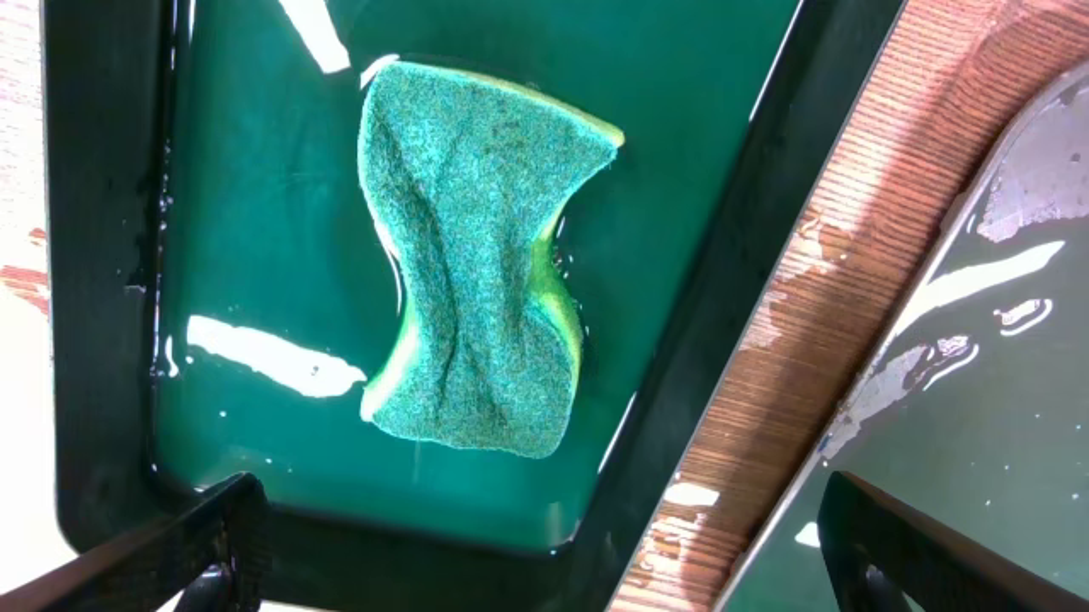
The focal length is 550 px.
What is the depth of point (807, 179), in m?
0.148
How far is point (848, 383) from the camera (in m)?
0.221
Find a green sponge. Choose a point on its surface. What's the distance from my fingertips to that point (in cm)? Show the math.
Where the fingertips would meet: pixel (539, 502), depth ≈ 9.5 cm
Green sponge: pixel (482, 152), depth ≈ 14.6 cm
Forward = object depth - fingertip depth = 14.6 - 9.5 = 5.1 cm
Right of the fingertips ≈ -1.6 cm
Down from the fingertips ≈ -7.5 cm
Total distance = √(forward² + right² + down²) = √(5.1² + (-1.6)² + (-7.5)²) = 9.2 cm
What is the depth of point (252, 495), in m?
0.091
